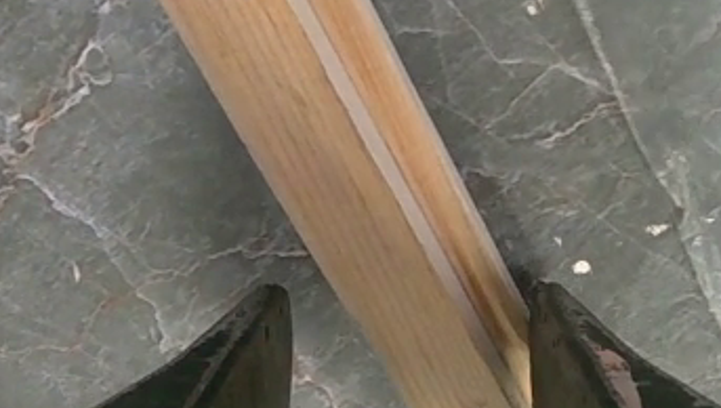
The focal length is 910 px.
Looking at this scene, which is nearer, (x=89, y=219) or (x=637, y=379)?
(x=637, y=379)

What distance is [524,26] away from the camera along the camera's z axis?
0.426 feet

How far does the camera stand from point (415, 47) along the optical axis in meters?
0.133

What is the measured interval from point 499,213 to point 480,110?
0.059 feet

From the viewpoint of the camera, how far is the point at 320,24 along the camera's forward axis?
0.130m

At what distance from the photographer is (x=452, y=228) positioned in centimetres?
14.3

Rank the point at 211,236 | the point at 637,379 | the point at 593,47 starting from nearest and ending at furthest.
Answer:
1. the point at 637,379
2. the point at 593,47
3. the point at 211,236

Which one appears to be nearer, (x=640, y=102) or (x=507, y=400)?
(x=640, y=102)

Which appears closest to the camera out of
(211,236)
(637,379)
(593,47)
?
(637,379)

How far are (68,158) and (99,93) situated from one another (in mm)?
13

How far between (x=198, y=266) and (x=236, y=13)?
0.046 meters

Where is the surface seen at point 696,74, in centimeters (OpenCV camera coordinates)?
(5.0, -1.9, 13.1)

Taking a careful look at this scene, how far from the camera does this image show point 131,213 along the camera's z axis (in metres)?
0.151

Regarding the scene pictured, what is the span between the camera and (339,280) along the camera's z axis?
146 mm

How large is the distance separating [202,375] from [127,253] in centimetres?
5.6

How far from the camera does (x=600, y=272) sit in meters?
0.148

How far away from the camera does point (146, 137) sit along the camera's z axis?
144 mm

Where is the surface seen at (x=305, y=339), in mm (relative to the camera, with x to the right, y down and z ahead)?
(-9, 23, 159)

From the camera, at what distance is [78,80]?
14.1cm

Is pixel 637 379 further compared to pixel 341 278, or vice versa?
pixel 341 278

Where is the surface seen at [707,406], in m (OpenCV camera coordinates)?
(0.036, 0.021, 0.092)

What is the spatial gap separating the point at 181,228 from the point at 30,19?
0.040m

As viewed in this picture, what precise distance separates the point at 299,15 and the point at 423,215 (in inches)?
1.41
